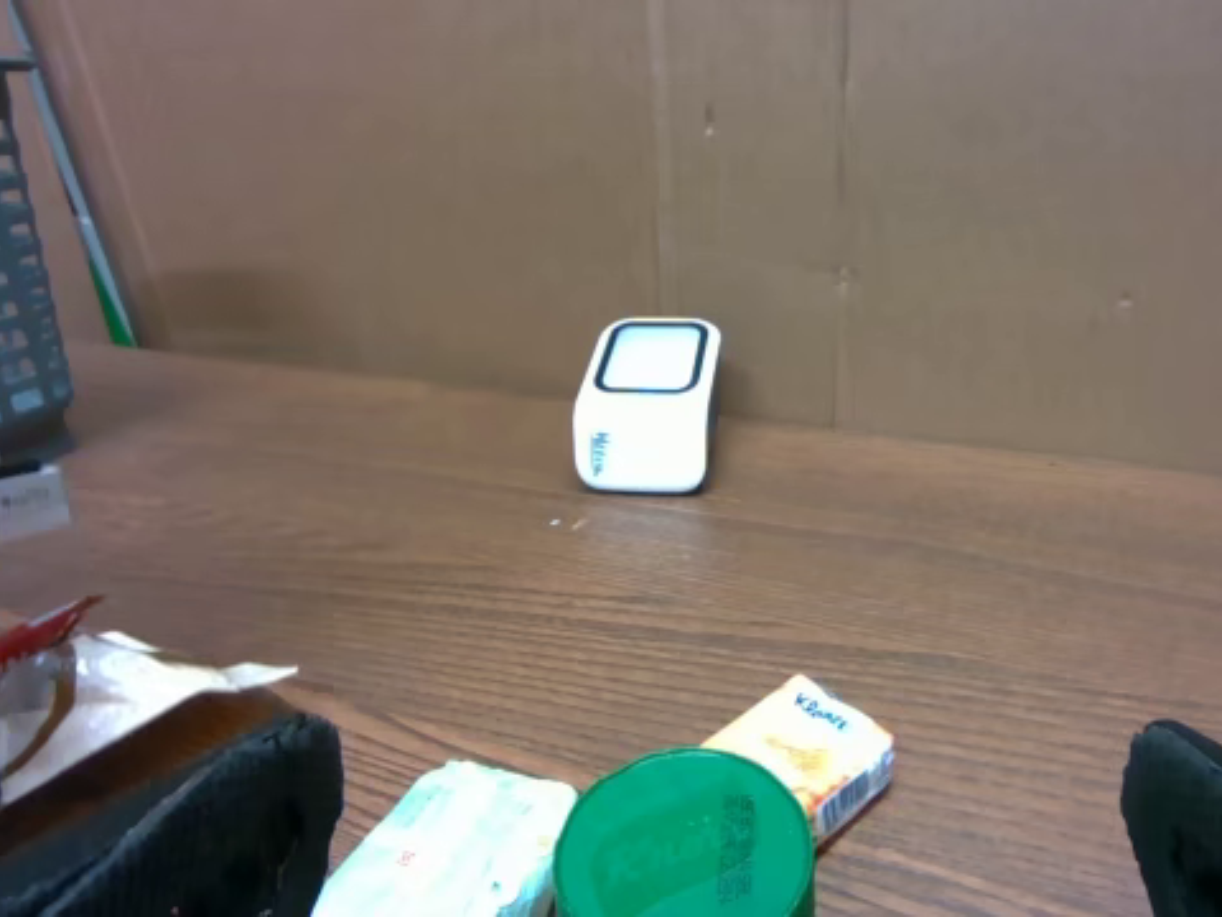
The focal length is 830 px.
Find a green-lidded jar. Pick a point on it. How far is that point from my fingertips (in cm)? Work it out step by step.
Where the fingertips would meet: pixel (731, 758), depth ≈ 9.5 cm
Green-lidded jar: pixel (686, 844), depth ≈ 20.6 cm
Ahead = object depth - fingertip depth = 20.6 - 9.5 = 11.1 cm
Right of the fingertips ≈ -1.2 cm
Down from the fingertips ≈ 6.2 cm
Total distance = √(ahead² + right² + down²) = √(11.1² + (-1.2)² + 6.2²) = 12.8 cm
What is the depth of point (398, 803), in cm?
32.4
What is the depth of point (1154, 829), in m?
0.09
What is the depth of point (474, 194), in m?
0.69
